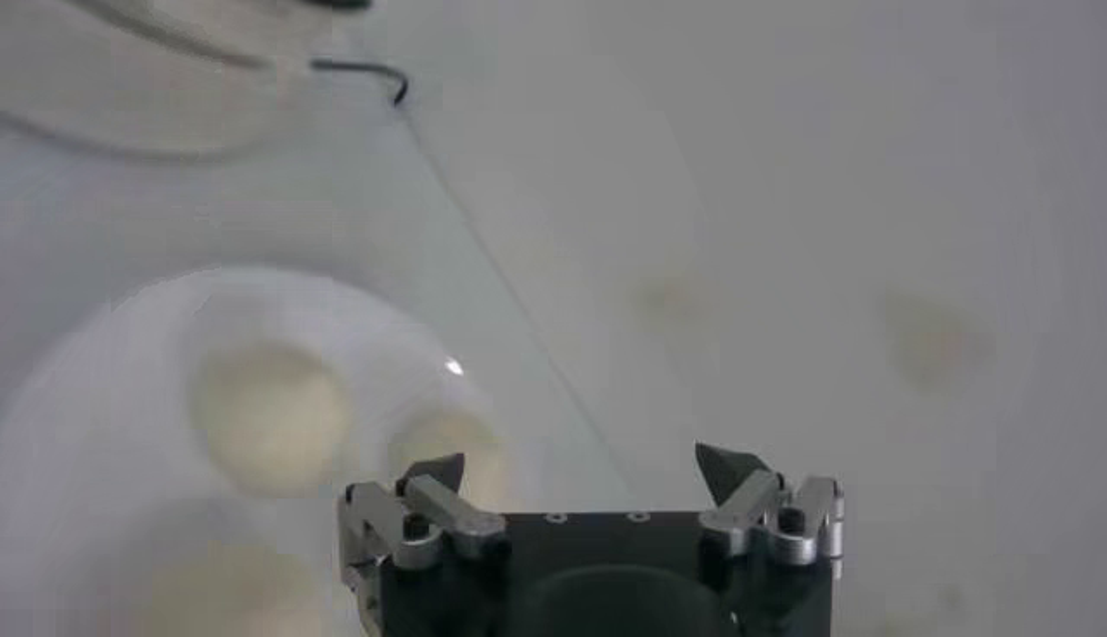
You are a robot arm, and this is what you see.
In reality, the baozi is 8.5 centimetres wide.
